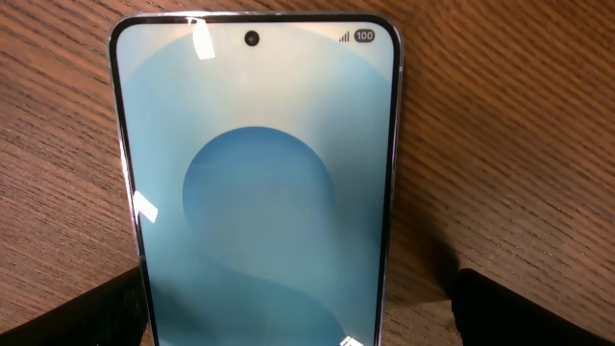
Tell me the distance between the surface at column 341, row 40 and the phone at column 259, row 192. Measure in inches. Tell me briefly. Looks like 1.7 inches.
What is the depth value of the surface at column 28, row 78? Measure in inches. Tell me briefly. Roughly 3.3 inches from the viewpoint.
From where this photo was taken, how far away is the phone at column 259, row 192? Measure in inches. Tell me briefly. It's 3.2 inches away.
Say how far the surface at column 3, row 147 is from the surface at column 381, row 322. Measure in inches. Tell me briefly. 4.8 inches
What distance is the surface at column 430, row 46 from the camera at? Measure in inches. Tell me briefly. It's about 3.2 inches away.
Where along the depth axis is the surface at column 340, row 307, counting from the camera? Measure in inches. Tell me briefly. Maybe 3.6 inches.
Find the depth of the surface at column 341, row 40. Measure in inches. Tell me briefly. Roughly 2.9 inches.
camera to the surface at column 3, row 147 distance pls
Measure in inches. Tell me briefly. Looks like 3.4 inches.
